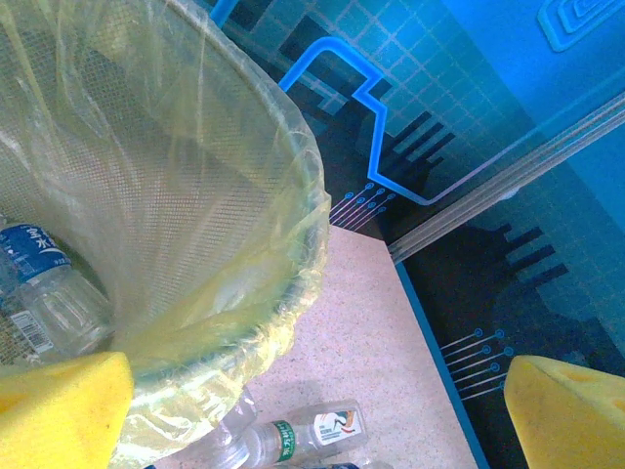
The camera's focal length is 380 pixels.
[request] How much distance separates the camera from point (514, 365)? I need it in inches. Number only.
[reply] 4
[request] What is the depth value of the bin at (293, 195)? I need it in inches. Number only.
[reply] 9
[request] please estimate depth for point (427, 254)
I need it in inches. Number only.
[reply] 36
[request] point (166, 61) or point (293, 254) nearer to camera
[reply] point (293, 254)
[request] Tell me the distance from the camera to point (87, 200). I need it in inches. Number only.
[reply] 13
[request] How far does point (39, 77) lie from the point of view of this shot? I need it in inches. Number only.
[reply] 10
